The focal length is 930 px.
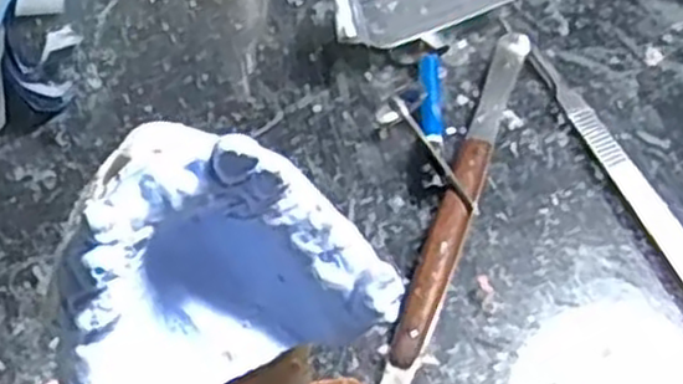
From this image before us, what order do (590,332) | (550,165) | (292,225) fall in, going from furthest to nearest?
(550,165) > (590,332) > (292,225)

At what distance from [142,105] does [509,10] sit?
14.1cm

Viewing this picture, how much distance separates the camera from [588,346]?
0.932ft

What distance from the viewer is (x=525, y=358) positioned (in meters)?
0.284

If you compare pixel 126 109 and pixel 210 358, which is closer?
pixel 210 358

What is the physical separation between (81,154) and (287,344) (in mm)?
154

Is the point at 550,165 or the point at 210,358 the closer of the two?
the point at 210,358

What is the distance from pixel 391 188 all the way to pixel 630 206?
0.078 m

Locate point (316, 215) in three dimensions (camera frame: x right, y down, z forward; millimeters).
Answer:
(-5, 5, 178)

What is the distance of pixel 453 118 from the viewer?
0.327 metres

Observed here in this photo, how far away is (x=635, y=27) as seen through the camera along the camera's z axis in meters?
0.348

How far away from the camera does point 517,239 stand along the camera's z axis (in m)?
0.305

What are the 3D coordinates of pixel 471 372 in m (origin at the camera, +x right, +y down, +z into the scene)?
(0.039, 0.054, 0.282)

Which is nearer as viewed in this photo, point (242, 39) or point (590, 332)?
point (590, 332)

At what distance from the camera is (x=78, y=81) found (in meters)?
0.334

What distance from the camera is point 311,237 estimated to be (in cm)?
18.1

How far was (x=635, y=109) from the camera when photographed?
0.331m

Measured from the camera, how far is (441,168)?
30.5 cm

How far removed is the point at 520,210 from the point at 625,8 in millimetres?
99

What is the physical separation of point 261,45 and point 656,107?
0.144m

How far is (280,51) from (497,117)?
0.083 meters

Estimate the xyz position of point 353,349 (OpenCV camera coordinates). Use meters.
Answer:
(0.004, 0.048, 0.284)

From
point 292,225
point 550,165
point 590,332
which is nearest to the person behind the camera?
point 292,225
